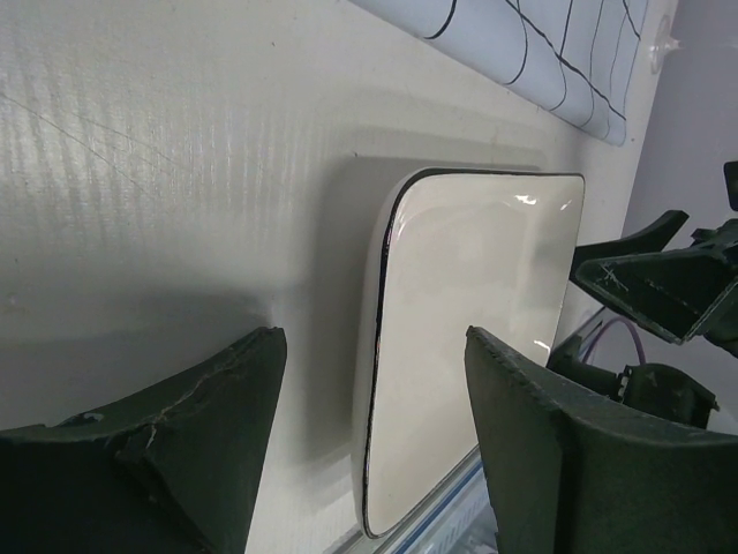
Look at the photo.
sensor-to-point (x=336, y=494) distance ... 210 millimetres
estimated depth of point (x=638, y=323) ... 318 millimetres
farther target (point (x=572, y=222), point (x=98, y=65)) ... Point (x=572, y=222)
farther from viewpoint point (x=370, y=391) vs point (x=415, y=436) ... Point (x=415, y=436)
